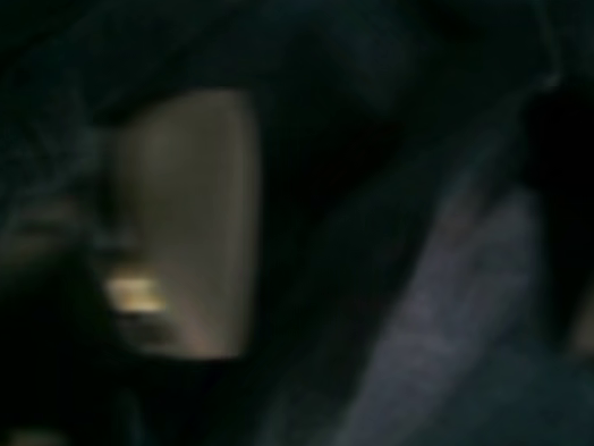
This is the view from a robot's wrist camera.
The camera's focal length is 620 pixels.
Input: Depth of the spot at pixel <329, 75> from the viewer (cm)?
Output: 11.6 cm
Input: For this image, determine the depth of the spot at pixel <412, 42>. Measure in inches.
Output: 4.4 in
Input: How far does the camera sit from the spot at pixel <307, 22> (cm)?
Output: 11.6 cm
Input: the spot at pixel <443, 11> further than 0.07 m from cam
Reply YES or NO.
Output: YES
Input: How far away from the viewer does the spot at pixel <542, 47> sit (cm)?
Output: 9.8 cm
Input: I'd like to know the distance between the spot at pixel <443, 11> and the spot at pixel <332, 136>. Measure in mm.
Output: 31 mm
